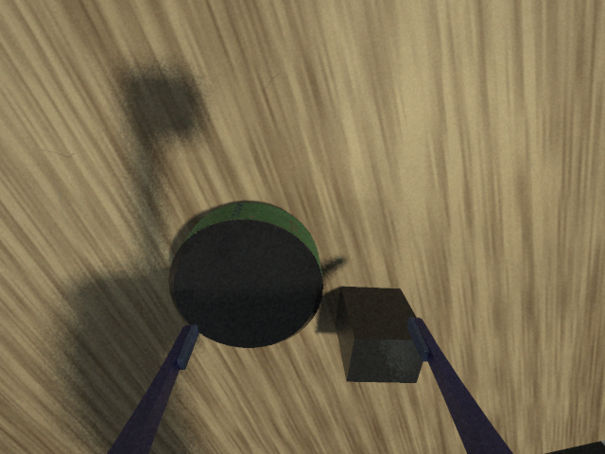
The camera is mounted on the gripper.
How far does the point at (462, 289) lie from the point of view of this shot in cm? I'd estimate 21.5 cm.
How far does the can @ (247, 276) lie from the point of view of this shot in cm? I'd estimate 16.3 cm.
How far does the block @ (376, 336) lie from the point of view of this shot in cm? I'd estimate 16.8 cm.
